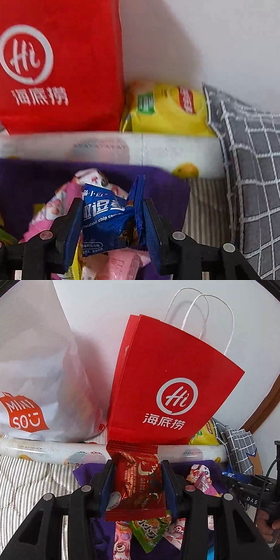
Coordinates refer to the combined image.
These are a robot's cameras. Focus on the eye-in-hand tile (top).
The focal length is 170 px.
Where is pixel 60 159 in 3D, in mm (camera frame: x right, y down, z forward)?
(-101, 24, 202)

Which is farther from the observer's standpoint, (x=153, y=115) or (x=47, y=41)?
(x=153, y=115)

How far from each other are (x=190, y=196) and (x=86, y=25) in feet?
0.784

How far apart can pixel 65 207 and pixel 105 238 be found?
0.201 ft

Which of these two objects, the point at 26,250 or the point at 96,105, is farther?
the point at 96,105

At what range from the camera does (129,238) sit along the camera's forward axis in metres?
0.102

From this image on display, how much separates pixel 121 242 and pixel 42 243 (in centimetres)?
5.6

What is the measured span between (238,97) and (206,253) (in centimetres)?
35.4

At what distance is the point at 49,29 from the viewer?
134 millimetres

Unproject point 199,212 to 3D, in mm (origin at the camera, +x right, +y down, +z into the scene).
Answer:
(83, 95, 210)

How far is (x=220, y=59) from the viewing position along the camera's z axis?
0.884 ft

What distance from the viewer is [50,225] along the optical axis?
118 mm

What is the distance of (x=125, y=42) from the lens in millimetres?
254

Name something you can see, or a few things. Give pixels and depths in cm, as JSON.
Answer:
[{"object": "purple cloth", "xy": [19, 184], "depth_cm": 19.7}]

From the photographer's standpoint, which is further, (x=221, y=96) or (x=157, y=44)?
(x=157, y=44)

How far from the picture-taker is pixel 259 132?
0.778ft

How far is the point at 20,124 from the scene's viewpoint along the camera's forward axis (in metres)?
0.244

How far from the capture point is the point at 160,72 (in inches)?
11.86
